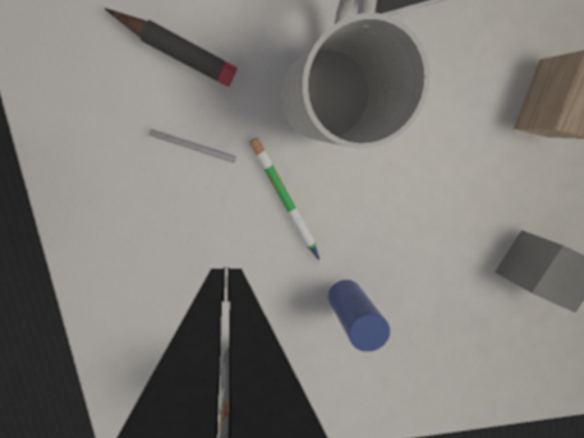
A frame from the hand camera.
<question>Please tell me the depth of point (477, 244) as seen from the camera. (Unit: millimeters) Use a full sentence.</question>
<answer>From the lens, point (477, 244) is about 374 mm away.</answer>
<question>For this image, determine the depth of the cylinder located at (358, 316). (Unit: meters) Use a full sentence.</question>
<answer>The depth of the cylinder located at (358, 316) is 0.300 m.</answer>
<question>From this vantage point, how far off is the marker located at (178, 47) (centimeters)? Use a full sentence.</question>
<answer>The camera sees the marker located at (178, 47) at a depth of 27.5 cm.</answer>
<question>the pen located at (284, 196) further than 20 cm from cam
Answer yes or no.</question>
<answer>Yes.</answer>
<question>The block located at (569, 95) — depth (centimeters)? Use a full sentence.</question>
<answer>Looking through the camera, the block located at (569, 95) is about 30.4 cm away.</answer>
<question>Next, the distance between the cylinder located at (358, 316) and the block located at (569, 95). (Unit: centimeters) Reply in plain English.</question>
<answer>Straight-line distance, the cylinder located at (358, 316) to the block located at (569, 95): 22.7 cm.</answer>
